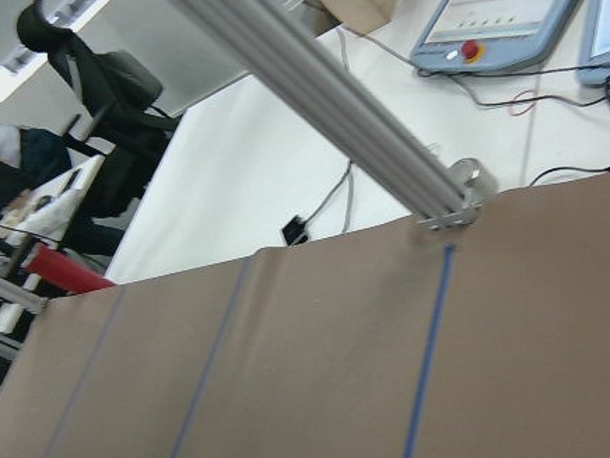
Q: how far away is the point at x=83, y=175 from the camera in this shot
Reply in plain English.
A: The depth of the point at x=83, y=175 is 234.8 centimetres.
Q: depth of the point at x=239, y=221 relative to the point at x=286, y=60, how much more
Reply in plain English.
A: From the camera, the point at x=239, y=221 is more distant than the point at x=286, y=60 by 76.1 centimetres.
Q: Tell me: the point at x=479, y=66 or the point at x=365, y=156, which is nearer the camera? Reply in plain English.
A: For the point at x=479, y=66 versus the point at x=365, y=156, closer to the camera is the point at x=365, y=156.
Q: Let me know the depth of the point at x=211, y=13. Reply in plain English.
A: The range from the camera to the point at x=211, y=13 is 53.6 centimetres.
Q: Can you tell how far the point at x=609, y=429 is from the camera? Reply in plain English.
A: Seen from the camera, the point at x=609, y=429 lies at a depth of 49.0 centimetres.
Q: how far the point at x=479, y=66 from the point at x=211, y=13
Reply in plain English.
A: The Euclidean distance from the point at x=479, y=66 to the point at x=211, y=13 measures 58.0 centimetres.
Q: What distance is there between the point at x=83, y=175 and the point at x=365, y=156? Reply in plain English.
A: The 3D distance between the point at x=83, y=175 and the point at x=365, y=156 comes to 190.2 centimetres.
